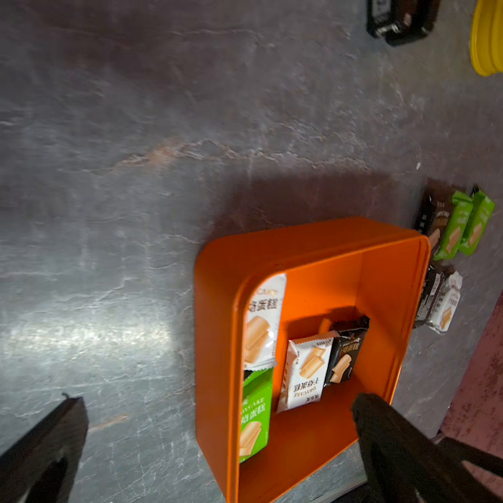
Operator: Splitting the picture with one vertical line so the white packet at (306, 353) and the bright green packet at (463, 203) land on different sides, which side gets the bright green packet at (463, 203): right or left? Answer in JSON.
Robot: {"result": "right"}
Operator: If a robot mixed up left and right and fetched what it thought was the left one of the bright green packet at (463, 203) and the white packet at (306, 353) in this image, which would it bring, the white packet at (306, 353) or the bright green packet at (463, 203)? Answer in JSON.
Robot: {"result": "the bright green packet"}
Operator: If you covered the half of the photo that does show the black packet at (351, 330), which half would stay visible, right or left? Answer in JSON.
Robot: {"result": "left"}
Operator: To tow the black packet at (351, 330) further from the centre of the photo, which side of it should the rope be tied to, left or right? Answer in JSON.
Robot: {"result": "right"}
